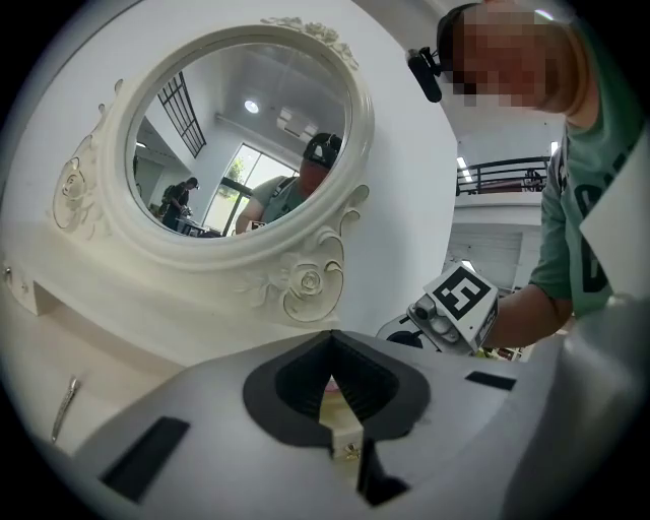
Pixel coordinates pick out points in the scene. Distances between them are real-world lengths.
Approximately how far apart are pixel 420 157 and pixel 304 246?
54.5 centimetres

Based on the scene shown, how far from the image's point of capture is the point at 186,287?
0.19m

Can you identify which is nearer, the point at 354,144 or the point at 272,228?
the point at 272,228

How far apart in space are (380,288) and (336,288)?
165 millimetres

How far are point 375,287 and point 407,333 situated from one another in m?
0.22

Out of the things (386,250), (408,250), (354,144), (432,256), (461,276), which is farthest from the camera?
(432,256)

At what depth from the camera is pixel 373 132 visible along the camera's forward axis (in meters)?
0.31

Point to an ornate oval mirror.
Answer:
[239,141]

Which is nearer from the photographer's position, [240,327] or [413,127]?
[240,327]

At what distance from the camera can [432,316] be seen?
0.514 feet

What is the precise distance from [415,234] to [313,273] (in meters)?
0.40

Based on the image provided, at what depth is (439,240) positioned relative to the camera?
0.58 m

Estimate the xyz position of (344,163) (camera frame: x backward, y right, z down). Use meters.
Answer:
(-0.285, 0.037, -0.197)

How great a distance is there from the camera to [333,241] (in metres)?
0.29

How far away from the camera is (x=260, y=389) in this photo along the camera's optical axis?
43mm

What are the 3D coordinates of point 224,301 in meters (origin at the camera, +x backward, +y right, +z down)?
(-0.220, -0.167, 0.070)

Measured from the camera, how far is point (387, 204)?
1.243 feet

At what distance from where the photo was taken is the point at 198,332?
19.2cm
